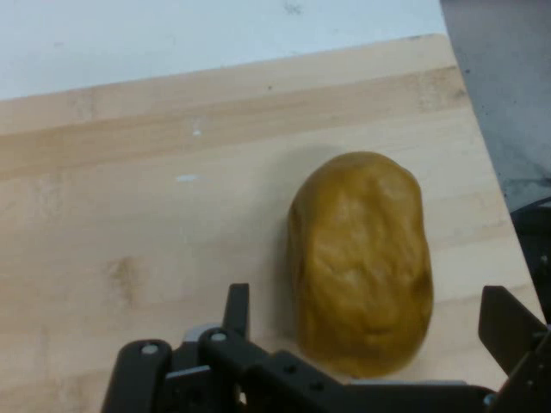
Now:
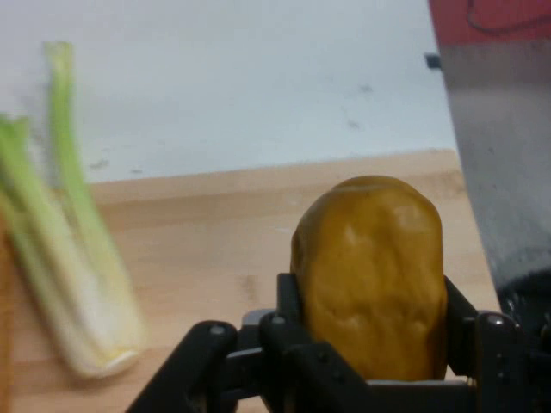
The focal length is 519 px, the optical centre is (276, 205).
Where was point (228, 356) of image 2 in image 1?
on the gripper
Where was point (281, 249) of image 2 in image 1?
[181, 209]
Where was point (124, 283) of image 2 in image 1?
out of view
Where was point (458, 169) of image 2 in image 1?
[453, 64]
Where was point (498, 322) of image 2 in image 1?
on the gripper
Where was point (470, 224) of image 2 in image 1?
[476, 146]
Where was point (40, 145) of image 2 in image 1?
out of view
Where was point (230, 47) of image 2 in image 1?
out of view
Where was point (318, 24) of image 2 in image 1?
out of view
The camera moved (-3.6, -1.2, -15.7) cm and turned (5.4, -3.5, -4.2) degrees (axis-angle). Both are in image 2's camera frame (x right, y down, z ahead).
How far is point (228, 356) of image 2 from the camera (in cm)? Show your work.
Same point in image 1: it moves with the camera, so can't triangulate
Estimated depth ≈ 12.8 cm
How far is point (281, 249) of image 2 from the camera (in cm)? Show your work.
Same point in image 1: (181, 209)
Lens distortion: small
Corrected for the turn = (181, 209) rotated by (-5.4, 3.5, 4.2) degrees = (211, 252)
Shift in x = 211 - 281 = -70 px
Pixels from centre = 211 - 276 = -65 px
Depth = (focal length × move right - pixels from centre × move ahead) / shift = (519 × (-3.6) - (-65) × (-15.7)) / (-70) = (-1868.4 - 1020.5) / (-70) = -2888.9 / (-70) = 41.3 cm
